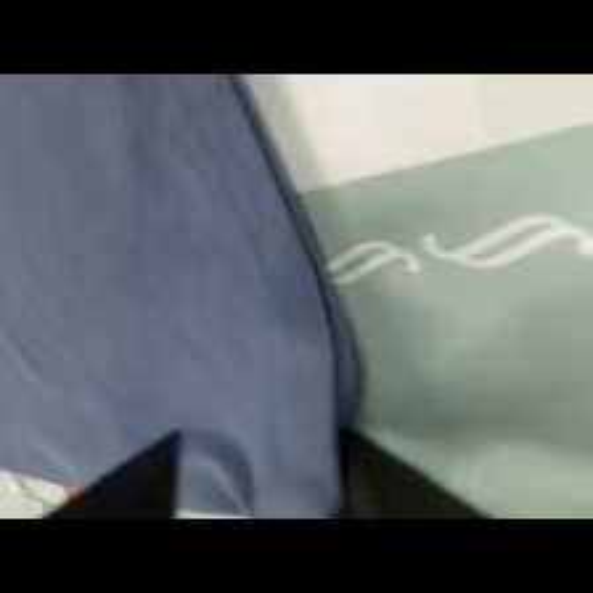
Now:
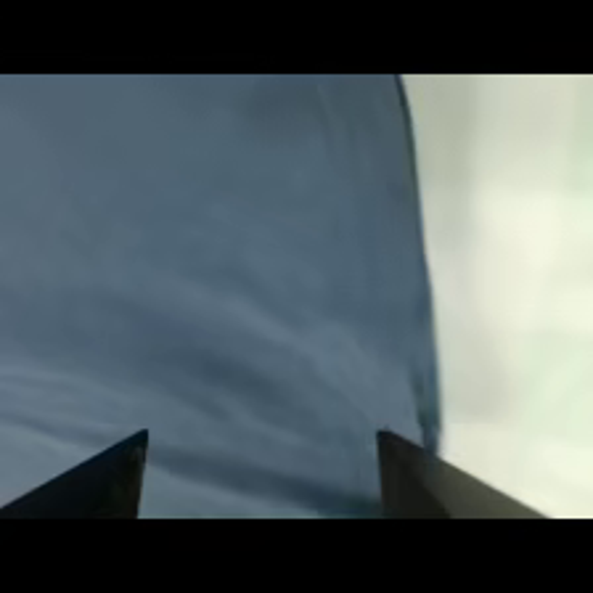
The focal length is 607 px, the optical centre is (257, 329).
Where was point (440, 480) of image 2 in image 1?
on the gripper
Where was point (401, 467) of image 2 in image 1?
on the gripper
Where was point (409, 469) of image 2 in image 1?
on the gripper
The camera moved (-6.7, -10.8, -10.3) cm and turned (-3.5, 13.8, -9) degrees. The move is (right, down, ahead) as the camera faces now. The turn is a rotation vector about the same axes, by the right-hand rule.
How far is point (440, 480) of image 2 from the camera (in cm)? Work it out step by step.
Match in image 1: it moves with the camera, so can't triangulate
Estimated depth ≈ 15.4 cm
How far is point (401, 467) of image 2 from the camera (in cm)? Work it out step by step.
Match in image 1: it moves with the camera, so can't triangulate
Estimated depth ≈ 17.2 cm
